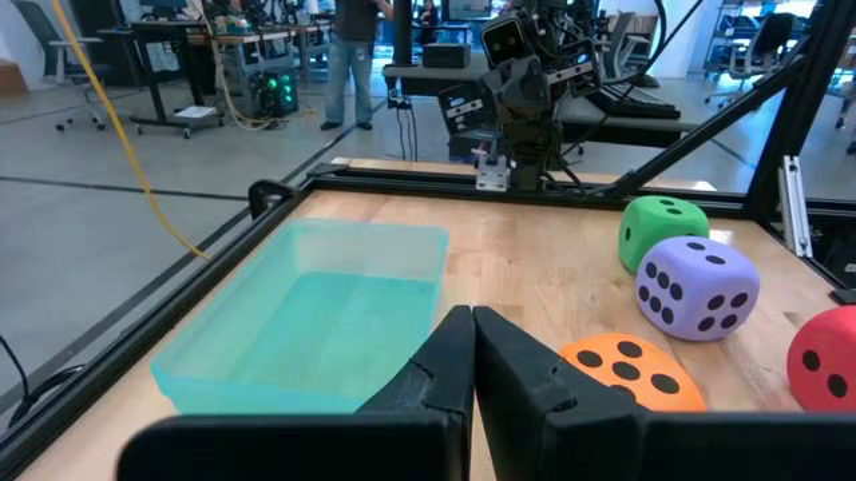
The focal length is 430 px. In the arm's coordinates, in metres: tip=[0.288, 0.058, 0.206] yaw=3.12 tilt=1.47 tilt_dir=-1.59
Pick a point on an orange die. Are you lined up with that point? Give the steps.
Orange die: at (617, 358)
Where the gripper would land, going straight down: below the image
Offset right in the image ≈ 0.113 m
Offset up in the image ≈ 0.135 m
Image right, in the arm's axes = (cos(yaw), sin(yaw)) = (cos(3.12), sin(3.12)) = (-1.000, 0.022)
Image up, in the arm's axes = (-sin(yaw), cos(yaw)) = (-0.022, -1.000)
Move = offset right * image right + offset up * image up = 0.113 * (-1.000, 0.022) + 0.135 * (-0.022, -1.000) = (-0.116, -0.133) m
Target = tip + move = (0.288, 0.058) + (-0.116, -0.133) = (0.172, -0.075) m
Distance to move = sqrt((-0.116)^2 + (-0.133)^2) = 0.176 m
Lined up (within 0.02 m)? 0.176 >= 0.02, so no
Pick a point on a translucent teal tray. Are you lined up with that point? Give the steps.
Translucent teal tray: at (308, 333)
Where the gripper would land, going straight down: below the image
Offset right in the image ≈ -0.130 m
Offset up in the image ≈ 0.251 m
Image right, in the arm's axes = (cos(yaw), sin(yaw)) = (cos(3.12), sin(3.12)) = (-1.000, 0.022)
Image up, in the arm's axes = (-sin(yaw), cos(yaw)) = (-0.022, -1.000)
Move = offset right * image right + offset up * image up = -0.130 * (-1.000, 0.022) + 0.251 * (-0.022, -1.000) = (0.124, -0.254) m
Target = tip + move = (0.288, 0.058) + (0.124, -0.254) = (0.412, -0.196) m
Distance to move = sqrt(0.124^2 + (-0.254)^2) = 0.283 m
Lined up (within 0.02 m)? 0.283 >= 0.02, so no
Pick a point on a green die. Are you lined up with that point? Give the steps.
Green die: at (661, 218)
Where the gripper would land, going straight down: below the image
Offset right in the image ≈ 0.245 m
Offset up in the image ≈ 0.358 m
Image right, in the arm's axes = (cos(yaw), sin(yaw)) = (cos(3.12), sin(3.12)) = (-1.000, 0.022)
Image up, in the arm's axes = (-sin(yaw), cos(yaw)) = (-0.022, -1.000)
Move = offset right * image right + offset up * image up = 0.245 * (-1.000, 0.022) + 0.358 * (-0.022, -1.000) = (-0.253, -0.353) m
Target = tip + move = (0.288, 0.058) + (-0.253, -0.353) = (0.035, -0.295) m
Distance to move = sqrt((-0.253)^2 + (-0.353)^2) = 0.434 m
Lined up (within 0.02 m)? 0.434 >= 0.02, so no
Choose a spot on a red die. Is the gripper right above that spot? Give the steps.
Red die: at (821, 353)
Where the gripper would land, going straight down: below the image
Offset right in the image ≈ 0.290 m
Offset up in the image ≈ 0.173 m
Image right, in the arm's axes = (cos(yaw), sin(yaw)) = (cos(3.12), sin(3.12)) = (-1.000, 0.022)
Image up, in the arm's axes = (-sin(yaw), cos(yaw)) = (-0.022, -1.000)
Move = offset right * image right + offset up * image up = 0.290 * (-1.000, 0.022) + 0.173 * (-0.022, -1.000) = (-0.294, -0.167) m
Target = tip + move = (0.288, 0.058) + (-0.294, -0.167) = (-0.006, -0.109) m
Distance to move = sqrt((-0.294)^2 + (-0.167)^2) = 0.338 m
Lined up (within 0.02 m)? 0.338 >= 0.02, so no
